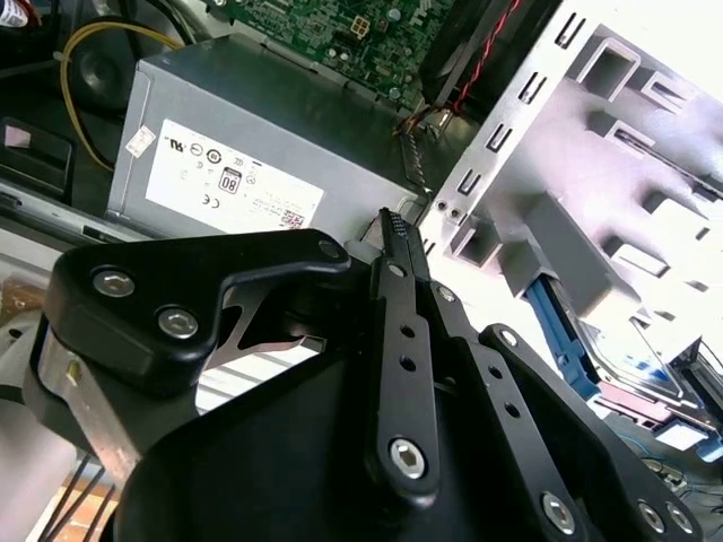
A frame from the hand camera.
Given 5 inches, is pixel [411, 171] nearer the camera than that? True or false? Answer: False.
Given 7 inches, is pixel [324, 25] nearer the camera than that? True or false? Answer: False.
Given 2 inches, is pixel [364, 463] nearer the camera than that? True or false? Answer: False.
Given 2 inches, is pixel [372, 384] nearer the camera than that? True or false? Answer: False.
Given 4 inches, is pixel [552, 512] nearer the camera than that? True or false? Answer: True.
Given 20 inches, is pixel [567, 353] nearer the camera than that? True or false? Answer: True.
